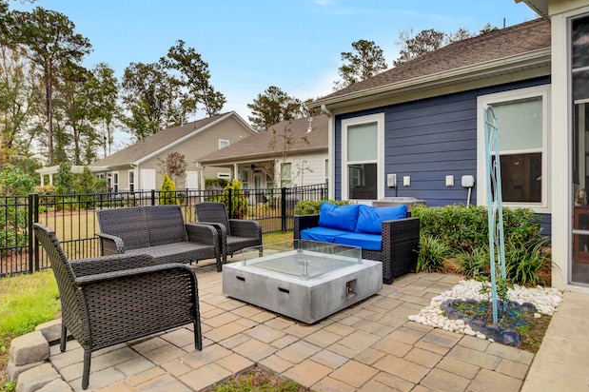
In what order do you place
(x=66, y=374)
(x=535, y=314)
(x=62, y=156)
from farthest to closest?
(x=62, y=156)
(x=535, y=314)
(x=66, y=374)

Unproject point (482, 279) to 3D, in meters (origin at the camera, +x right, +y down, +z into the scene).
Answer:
(1.69, 0.75, 2.99)

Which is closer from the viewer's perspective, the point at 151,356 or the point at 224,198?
the point at 151,356

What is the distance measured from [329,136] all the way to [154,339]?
558 centimetres

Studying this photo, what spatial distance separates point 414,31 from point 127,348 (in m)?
21.5

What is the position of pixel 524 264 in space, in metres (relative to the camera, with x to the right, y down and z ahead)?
(2.73, 0.81, 3.95)

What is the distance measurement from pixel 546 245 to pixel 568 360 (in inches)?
115

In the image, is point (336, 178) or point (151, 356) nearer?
point (151, 356)

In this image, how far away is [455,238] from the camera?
4.78 m

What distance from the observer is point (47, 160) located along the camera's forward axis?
27.9 metres

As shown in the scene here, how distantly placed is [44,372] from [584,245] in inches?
198

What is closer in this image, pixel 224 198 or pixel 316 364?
pixel 316 364

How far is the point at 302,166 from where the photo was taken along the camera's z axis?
13194mm

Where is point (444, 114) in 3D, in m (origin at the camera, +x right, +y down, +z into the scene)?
(2.58, -1.40, 5.72)

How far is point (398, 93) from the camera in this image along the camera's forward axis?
20.0 feet

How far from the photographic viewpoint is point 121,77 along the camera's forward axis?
28.7 m

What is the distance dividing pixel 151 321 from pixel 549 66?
5718mm

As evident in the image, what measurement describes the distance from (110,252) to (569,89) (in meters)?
5.37

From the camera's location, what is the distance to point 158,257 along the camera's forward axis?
3773mm

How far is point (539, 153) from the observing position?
481 centimetres

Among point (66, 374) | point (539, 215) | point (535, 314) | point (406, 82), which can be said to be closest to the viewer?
point (66, 374)

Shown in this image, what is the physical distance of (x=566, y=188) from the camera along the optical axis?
145 inches

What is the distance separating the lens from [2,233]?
213 inches
